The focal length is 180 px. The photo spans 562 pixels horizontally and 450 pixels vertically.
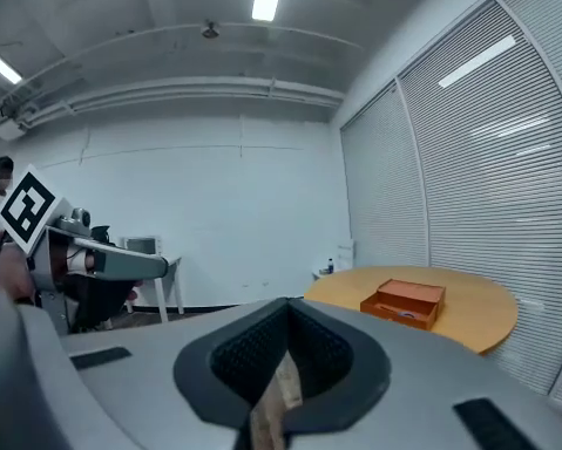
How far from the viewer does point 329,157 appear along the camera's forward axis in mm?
2515

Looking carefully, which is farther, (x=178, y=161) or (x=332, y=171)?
(x=332, y=171)

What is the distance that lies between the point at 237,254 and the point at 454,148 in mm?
2459

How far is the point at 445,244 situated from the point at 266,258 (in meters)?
1.967

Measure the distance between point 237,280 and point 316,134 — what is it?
2422mm

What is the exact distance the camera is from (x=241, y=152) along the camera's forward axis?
7.609 feet

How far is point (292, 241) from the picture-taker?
2.421 meters

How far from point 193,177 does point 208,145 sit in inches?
19.24

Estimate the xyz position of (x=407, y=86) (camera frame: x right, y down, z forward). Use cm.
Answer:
(108.7, -120.5, 106.1)

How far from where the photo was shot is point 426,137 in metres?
1.029

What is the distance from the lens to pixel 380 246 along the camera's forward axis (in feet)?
5.586

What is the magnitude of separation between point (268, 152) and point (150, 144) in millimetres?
1714

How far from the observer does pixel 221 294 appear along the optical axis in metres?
2.257

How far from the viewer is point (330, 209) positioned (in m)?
2.507

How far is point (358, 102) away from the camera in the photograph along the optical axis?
5.772 feet

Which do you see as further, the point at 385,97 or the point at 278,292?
the point at 278,292

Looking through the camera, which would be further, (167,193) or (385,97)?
(167,193)

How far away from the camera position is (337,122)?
90.55 inches

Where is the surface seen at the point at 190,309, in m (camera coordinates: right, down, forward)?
(-1.226, 1.153, 2.175)

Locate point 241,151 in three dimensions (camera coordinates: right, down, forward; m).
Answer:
(-0.561, -1.008, 2.319)

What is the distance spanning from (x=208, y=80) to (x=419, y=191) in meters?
2.512
